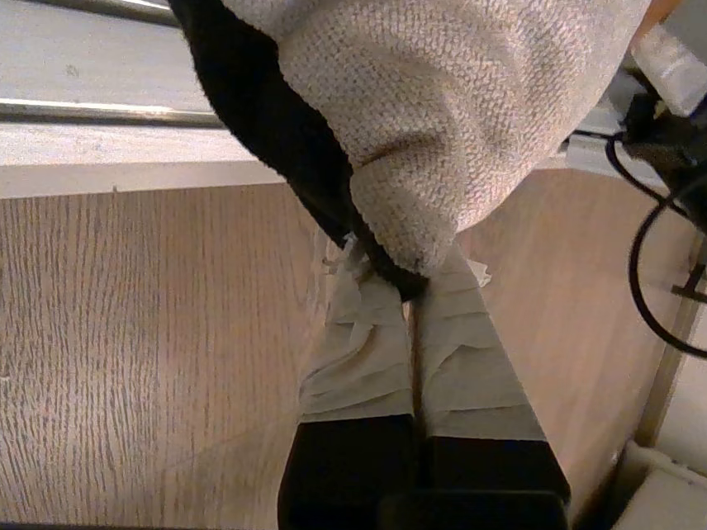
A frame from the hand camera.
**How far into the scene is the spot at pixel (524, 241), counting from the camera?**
83.1cm.

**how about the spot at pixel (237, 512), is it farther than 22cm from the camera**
Yes.

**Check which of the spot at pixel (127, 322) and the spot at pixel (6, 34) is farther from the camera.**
The spot at pixel (127, 322).

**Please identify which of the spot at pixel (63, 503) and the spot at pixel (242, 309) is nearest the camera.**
The spot at pixel (63, 503).

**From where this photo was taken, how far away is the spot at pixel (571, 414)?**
141.8cm.

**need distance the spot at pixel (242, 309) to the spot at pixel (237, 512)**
19.2cm.

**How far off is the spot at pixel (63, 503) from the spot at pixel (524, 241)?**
69.4cm.

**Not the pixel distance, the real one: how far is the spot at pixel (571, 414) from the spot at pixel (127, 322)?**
134.3cm.

